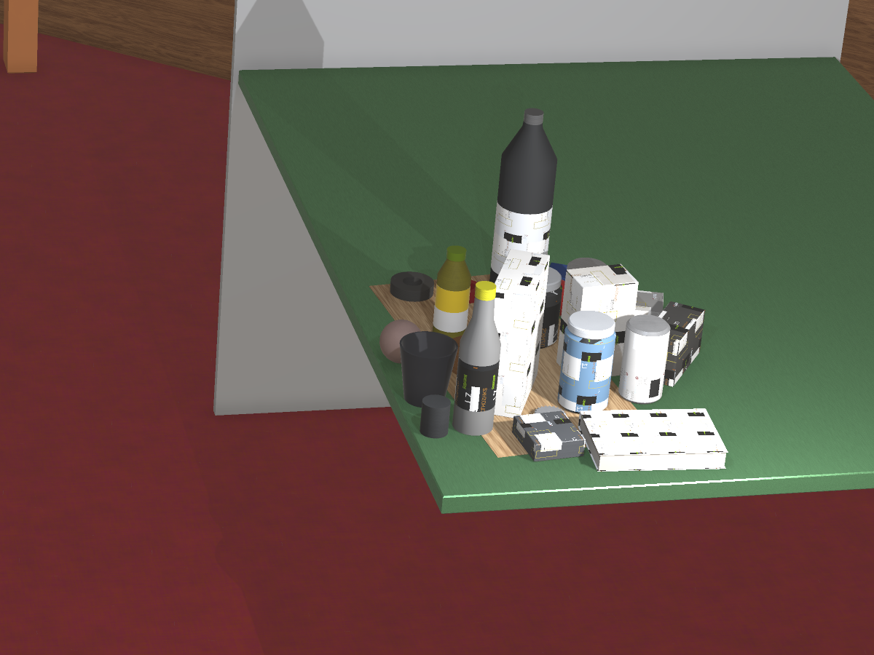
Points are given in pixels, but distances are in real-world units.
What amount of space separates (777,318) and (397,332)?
2.179 ft

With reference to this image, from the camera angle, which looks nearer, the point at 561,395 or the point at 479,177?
the point at 561,395

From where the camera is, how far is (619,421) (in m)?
4.628

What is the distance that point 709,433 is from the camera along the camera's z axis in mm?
4616

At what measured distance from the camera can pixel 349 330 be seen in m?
6.079

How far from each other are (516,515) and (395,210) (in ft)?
2.670

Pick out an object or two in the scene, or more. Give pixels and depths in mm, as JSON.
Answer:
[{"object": "can", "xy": [644, 359], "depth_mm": 4700}, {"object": "cup", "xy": [426, 364], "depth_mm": 4631}]

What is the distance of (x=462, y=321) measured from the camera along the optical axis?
15.966 ft

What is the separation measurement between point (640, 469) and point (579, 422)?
0.469 feet

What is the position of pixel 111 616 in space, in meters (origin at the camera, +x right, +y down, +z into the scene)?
(-0.560, 0.499, 5.432)

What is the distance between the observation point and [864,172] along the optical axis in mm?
5579

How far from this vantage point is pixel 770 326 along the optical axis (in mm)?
5007

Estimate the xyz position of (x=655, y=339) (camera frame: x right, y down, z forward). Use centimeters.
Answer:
(32.5, 1.8, 468.6)

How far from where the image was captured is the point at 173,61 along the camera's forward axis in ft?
24.982

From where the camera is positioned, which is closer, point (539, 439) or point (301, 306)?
point (539, 439)

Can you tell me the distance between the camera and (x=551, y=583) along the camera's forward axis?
5.643m

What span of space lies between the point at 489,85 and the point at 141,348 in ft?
3.249

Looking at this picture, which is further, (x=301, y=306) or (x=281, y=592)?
(x=301, y=306)
